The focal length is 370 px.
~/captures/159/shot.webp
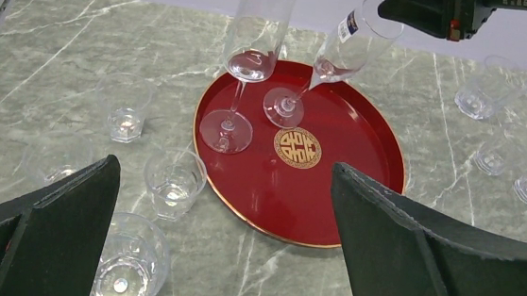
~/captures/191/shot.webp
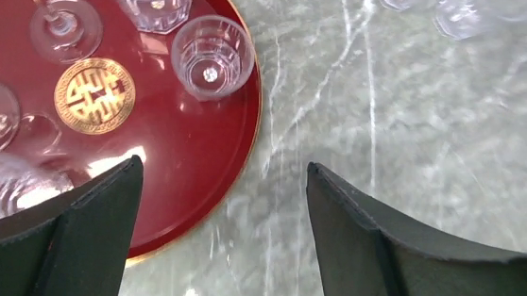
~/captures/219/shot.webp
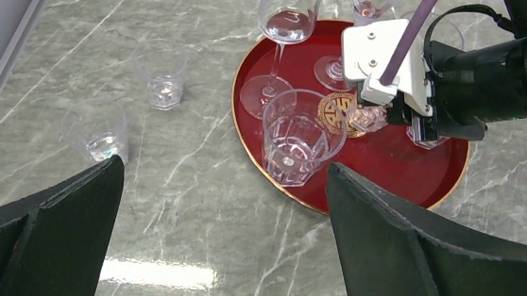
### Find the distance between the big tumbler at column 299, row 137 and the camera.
44.3 cm

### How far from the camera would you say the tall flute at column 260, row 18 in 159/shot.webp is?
35.0 cm

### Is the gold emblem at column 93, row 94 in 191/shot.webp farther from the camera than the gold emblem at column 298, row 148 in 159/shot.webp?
no

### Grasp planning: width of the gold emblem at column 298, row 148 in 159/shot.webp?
7.0 cm

